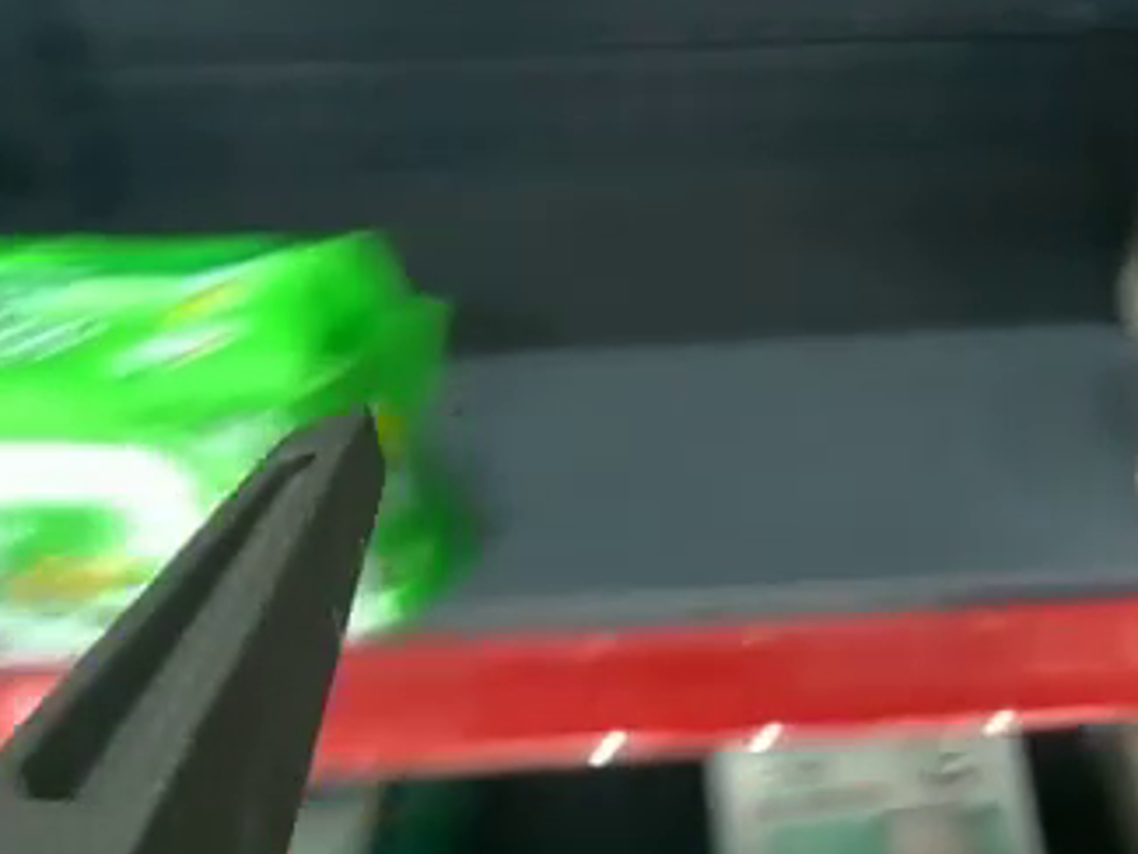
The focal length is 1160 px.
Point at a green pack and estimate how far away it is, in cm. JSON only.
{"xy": [8, 456], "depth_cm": 26.9}
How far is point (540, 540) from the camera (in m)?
0.366
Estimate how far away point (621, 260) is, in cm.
47.5
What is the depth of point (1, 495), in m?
0.276
